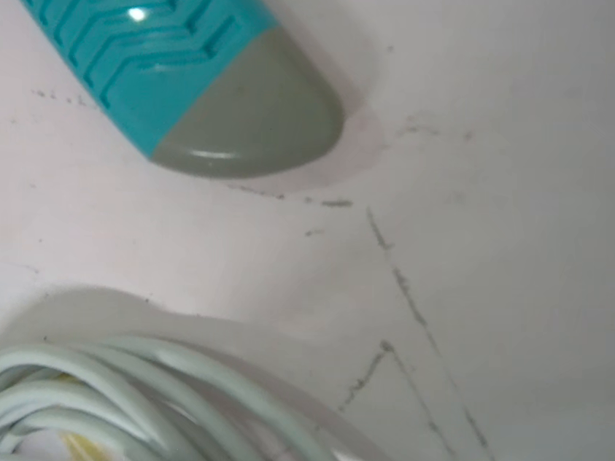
> camera to the spot at pixel <39, 292> longer than camera to the spot at pixel <532, 262>? Return JSON.
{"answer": true}
> How far is the spot at pixel <137, 366> from me, looking through this camera? Measure in cm. Return JSON.
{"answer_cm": 10.5}
> For this image, determine the depth of the spot at pixel <175, 143>. Measure in cm. Return JSON.
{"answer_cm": 8.4}
> I'd like the distance from the camera to the spot at pixel <537, 223>. Measure in cm. Return JSON.
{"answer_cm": 9.0}
